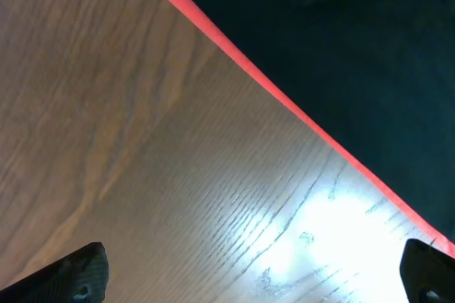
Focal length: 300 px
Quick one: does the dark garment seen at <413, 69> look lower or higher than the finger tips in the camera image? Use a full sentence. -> The dark garment seen at <413, 69> is higher in the camera image.
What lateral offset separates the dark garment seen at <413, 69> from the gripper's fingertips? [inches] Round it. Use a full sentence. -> In the left-right direction, the dark garment seen at <413, 69> is displaced from the claw by 6 inches to the right.
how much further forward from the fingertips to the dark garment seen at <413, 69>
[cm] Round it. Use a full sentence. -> To be level with the dark garment seen at <413, 69>, the gripper must still advance 20 centimetres.
